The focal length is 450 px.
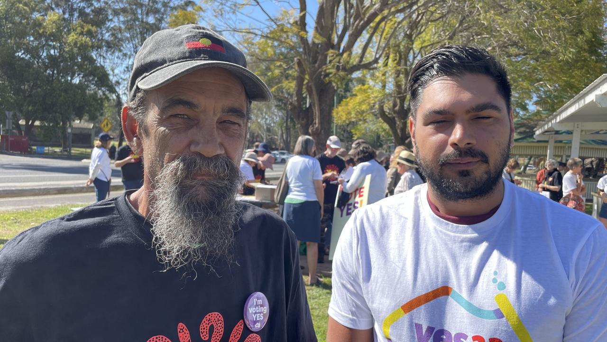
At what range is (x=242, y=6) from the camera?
1051 cm

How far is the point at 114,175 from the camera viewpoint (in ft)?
67.8

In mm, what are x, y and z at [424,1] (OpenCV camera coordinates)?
(2831, -3965, 10562)

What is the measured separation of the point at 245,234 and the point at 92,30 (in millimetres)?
38576

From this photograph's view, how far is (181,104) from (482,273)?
1154 mm

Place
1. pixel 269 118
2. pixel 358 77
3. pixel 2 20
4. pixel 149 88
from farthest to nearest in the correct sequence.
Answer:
pixel 269 118 > pixel 2 20 > pixel 358 77 > pixel 149 88

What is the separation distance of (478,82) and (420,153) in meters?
0.31

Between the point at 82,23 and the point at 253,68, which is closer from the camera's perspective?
the point at 253,68

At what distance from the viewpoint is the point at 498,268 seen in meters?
1.48

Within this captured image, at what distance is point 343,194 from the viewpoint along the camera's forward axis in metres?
6.90

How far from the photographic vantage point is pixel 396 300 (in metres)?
1.57

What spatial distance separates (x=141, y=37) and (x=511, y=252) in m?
38.9

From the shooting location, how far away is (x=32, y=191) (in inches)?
391

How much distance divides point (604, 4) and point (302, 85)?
7614mm

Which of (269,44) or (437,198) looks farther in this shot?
(269,44)

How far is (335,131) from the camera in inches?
1248

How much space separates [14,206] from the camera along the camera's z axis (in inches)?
415

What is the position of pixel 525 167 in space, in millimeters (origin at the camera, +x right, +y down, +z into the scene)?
(17261, -240, 35062)

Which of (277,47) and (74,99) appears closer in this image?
(277,47)

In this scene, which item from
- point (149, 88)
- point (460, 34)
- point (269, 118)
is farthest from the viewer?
point (269, 118)

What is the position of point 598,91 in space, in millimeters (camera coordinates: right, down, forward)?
(4924, -1325, 7512)

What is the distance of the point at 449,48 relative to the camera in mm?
1675

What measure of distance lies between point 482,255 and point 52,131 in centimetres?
4021
